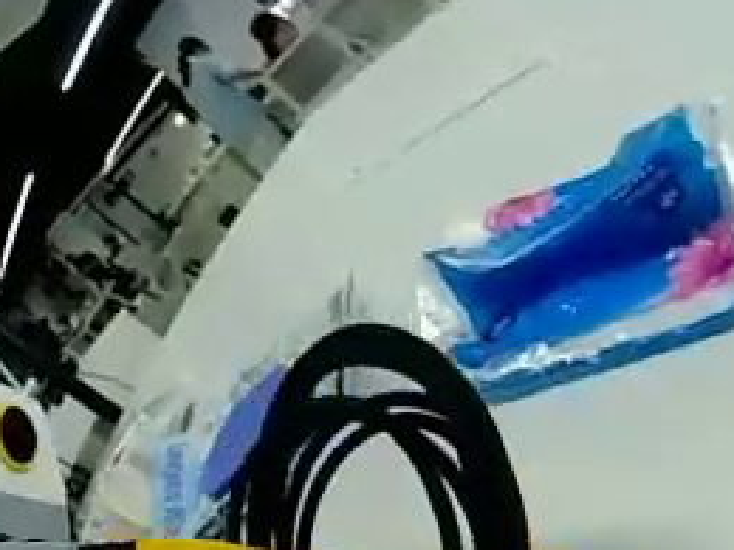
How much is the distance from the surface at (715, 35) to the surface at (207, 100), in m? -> 3.92 m
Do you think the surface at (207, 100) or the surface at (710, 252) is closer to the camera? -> The surface at (710, 252)
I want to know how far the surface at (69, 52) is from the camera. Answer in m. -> 4.54 m
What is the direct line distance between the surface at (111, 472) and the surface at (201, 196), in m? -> 4.96 m
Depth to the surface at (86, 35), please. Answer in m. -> 4.52 m
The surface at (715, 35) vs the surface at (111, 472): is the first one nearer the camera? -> Yes
